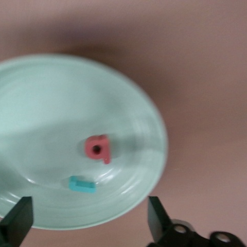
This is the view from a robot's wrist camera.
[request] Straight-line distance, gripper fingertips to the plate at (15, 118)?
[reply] 9.7 centimetres
